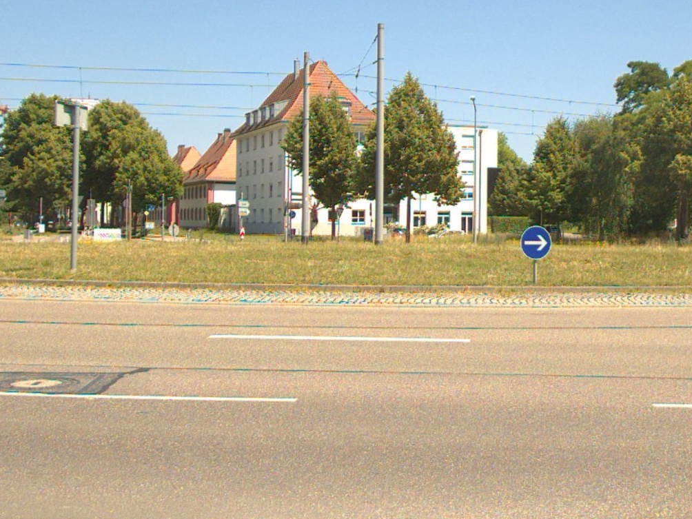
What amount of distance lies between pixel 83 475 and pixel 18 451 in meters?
0.78

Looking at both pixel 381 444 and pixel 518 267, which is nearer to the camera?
pixel 381 444

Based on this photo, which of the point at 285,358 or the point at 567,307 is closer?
the point at 285,358

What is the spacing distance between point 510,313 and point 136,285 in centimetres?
735

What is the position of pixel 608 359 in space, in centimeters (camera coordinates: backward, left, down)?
(-1149, -273, 100)

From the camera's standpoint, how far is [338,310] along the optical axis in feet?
54.7

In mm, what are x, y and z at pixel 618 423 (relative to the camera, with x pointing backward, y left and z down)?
(-8125, -2004, 1153)

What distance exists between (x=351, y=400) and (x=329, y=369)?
1.71 metres

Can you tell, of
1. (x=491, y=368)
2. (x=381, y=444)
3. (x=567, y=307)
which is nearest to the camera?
(x=381, y=444)

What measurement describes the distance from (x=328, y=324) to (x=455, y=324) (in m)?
1.70

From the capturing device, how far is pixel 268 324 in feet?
48.3

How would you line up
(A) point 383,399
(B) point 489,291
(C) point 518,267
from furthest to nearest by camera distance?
(C) point 518,267 > (B) point 489,291 > (A) point 383,399

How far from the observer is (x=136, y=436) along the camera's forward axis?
7807 millimetres

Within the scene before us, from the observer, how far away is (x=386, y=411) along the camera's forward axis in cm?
861

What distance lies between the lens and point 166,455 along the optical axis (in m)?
7.16

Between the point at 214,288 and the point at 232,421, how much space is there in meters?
11.7

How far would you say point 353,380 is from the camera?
1017cm

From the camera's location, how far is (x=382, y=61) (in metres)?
44.2

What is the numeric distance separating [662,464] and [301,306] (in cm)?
1091

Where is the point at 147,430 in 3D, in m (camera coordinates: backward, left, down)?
(-7.96, 1.39, 1.14)

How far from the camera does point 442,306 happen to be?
1749cm

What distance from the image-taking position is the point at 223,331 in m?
13.8
